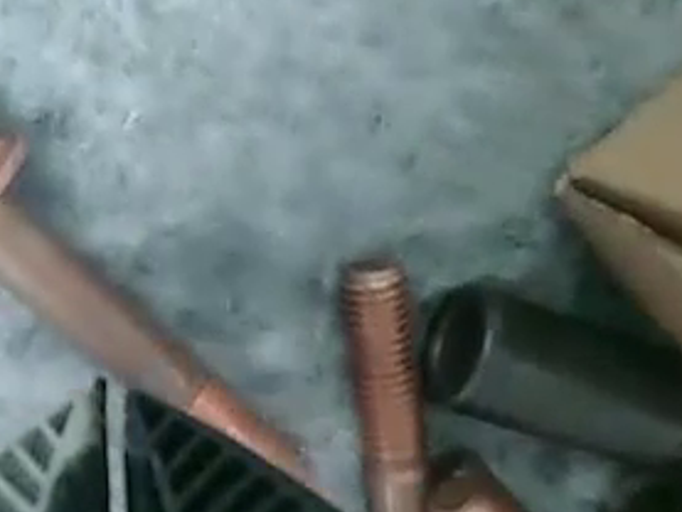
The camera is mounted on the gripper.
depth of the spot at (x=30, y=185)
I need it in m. 0.146 m.
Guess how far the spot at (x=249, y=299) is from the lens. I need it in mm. 157 mm.
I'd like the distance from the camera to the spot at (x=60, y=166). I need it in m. 0.146 m.
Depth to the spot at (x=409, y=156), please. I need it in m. 0.158 m.
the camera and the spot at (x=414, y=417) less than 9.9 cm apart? No.
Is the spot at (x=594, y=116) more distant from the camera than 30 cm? No.
